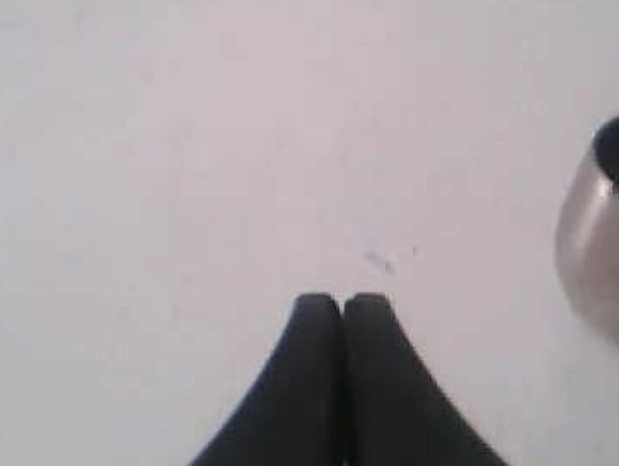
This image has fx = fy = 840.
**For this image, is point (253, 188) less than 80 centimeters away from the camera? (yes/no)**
Yes.

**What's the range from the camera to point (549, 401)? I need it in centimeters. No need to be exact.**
30 centimeters.

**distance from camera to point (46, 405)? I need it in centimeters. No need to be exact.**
30 centimeters.

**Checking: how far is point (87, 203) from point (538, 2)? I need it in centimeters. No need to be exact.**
30 centimeters.

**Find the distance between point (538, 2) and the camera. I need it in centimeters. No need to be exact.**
50 centimeters.

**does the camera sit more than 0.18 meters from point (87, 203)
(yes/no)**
Yes.

